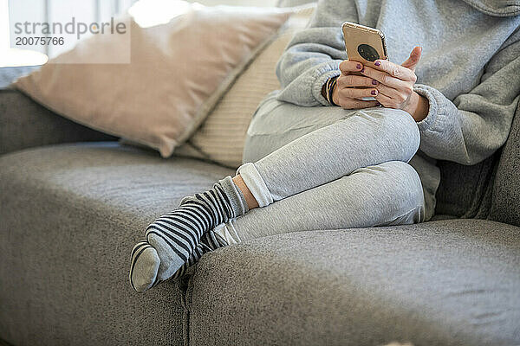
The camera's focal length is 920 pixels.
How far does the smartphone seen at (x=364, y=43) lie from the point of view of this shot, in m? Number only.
1.65

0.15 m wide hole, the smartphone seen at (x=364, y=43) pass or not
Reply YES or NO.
YES.

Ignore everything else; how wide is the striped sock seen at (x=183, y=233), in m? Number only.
0.08

